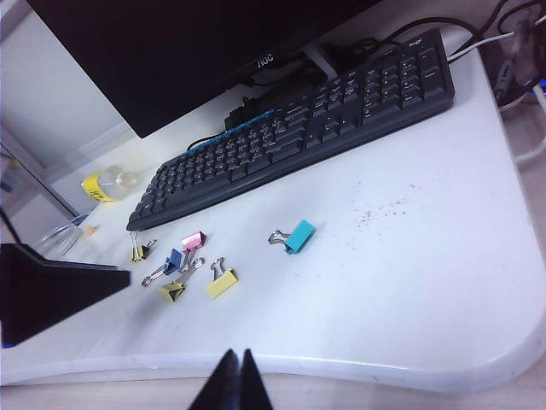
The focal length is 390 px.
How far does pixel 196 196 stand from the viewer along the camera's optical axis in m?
0.48

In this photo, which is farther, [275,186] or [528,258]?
[275,186]

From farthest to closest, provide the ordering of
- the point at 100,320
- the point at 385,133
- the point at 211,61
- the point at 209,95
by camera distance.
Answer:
the point at 209,95
the point at 211,61
the point at 100,320
the point at 385,133

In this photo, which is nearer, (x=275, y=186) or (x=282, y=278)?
(x=282, y=278)

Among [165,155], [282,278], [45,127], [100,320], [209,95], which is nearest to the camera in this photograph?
[282,278]

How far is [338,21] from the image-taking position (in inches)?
17.20

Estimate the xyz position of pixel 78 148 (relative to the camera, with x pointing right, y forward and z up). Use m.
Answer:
(-0.432, 0.847, 0.120)

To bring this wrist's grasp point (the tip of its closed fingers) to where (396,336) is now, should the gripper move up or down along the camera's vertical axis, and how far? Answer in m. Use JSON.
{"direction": "down", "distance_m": 0.031}

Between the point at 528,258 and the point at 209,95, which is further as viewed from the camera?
the point at 209,95

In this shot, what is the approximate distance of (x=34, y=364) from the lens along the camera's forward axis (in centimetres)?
40.8

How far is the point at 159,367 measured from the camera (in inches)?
12.03

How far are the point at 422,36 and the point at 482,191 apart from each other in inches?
9.74

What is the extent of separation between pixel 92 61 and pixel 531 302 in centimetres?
60.1

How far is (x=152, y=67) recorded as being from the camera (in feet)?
1.78

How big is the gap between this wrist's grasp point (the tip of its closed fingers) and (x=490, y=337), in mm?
132

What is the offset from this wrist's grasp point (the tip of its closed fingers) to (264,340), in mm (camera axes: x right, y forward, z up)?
(0, 155, -51)

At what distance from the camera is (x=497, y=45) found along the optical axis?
404 mm

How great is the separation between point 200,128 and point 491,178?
560 millimetres

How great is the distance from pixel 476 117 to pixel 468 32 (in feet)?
0.62

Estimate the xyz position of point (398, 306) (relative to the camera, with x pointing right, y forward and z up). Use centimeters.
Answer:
(6.6, 21.3, -5.6)

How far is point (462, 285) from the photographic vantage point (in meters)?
0.20

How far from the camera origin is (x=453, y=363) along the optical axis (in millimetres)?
174

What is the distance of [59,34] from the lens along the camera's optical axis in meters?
0.55

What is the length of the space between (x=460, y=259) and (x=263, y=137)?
0.30 m

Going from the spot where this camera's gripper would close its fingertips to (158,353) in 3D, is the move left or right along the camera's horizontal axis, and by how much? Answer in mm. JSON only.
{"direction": "left", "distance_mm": 84}

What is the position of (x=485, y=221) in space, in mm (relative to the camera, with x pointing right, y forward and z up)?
(119, 223, -10)

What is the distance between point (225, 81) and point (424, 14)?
0.27m
